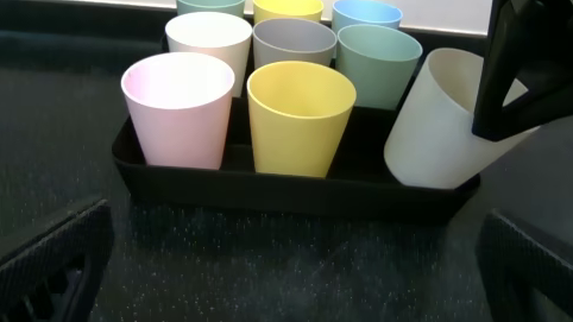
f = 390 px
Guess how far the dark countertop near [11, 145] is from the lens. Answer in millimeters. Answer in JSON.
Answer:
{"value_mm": 319}
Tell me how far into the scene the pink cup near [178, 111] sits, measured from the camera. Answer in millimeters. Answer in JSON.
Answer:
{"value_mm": 239}
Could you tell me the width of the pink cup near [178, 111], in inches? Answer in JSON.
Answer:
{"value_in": 2.7}
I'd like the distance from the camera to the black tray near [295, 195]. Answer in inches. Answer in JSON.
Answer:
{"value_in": 10.2}
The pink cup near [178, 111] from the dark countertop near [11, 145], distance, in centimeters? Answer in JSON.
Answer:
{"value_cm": 18.1}
